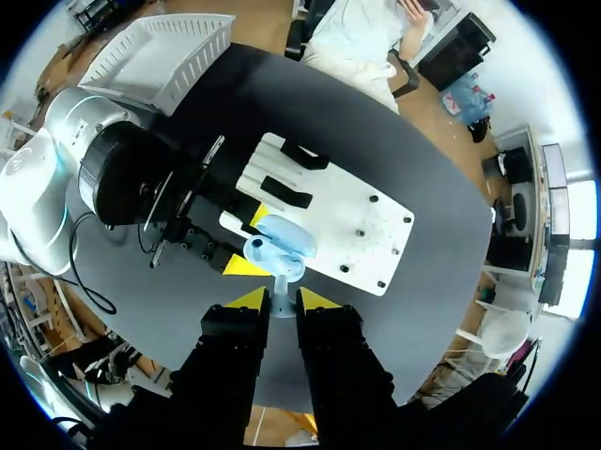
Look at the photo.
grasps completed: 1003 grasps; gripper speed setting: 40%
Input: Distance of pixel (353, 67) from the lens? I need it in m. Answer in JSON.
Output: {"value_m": 0.549}
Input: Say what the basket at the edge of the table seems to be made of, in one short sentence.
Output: It seems to be made of white plastic.
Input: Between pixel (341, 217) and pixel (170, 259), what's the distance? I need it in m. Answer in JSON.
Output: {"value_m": 0.275}
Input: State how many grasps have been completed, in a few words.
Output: 1003 grasps
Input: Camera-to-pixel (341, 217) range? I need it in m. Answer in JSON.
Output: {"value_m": 0.296}
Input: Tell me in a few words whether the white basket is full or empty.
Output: It looks empty.
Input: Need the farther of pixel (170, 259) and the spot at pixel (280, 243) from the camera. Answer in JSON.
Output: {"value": "pixel (170, 259)"}
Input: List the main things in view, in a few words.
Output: White basket, robot arms, white board, light blue object, dark table, seated person
